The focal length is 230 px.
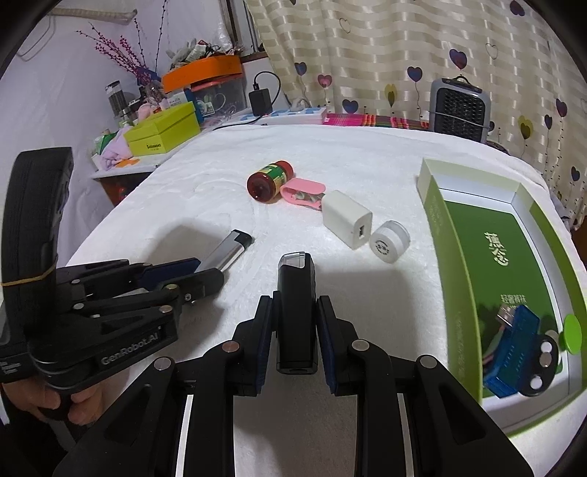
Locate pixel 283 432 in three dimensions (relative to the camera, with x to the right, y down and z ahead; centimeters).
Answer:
(-0.5, 10.2, 9.2)

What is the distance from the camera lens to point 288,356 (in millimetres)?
95

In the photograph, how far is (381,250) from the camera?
0.157 meters

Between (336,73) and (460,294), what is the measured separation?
65.3 cm

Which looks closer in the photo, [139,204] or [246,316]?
[246,316]

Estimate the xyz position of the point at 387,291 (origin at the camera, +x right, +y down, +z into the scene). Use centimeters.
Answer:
(6.5, 3.1, 14.4)

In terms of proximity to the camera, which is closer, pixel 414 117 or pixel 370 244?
pixel 370 244

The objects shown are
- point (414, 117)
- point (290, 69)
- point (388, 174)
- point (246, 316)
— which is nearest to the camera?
point (246, 316)

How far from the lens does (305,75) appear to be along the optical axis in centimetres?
53.8

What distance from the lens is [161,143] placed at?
49.2 cm

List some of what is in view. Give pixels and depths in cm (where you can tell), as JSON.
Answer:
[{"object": "blue gadget", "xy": [514, 349]}, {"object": "open green box", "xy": [459, 279], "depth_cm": 10.8}, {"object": "red bottle", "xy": [270, 181], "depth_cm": 20.7}, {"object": "black lighter", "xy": [296, 312], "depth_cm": 10.8}]

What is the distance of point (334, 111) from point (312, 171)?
1.523ft

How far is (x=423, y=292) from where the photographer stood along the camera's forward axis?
5.35 inches

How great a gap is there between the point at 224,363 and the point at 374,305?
105mm

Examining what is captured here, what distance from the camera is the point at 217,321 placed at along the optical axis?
147 millimetres

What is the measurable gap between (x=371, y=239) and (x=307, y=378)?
0.107m

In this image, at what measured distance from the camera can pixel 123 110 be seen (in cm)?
66.6

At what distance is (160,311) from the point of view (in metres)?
0.097
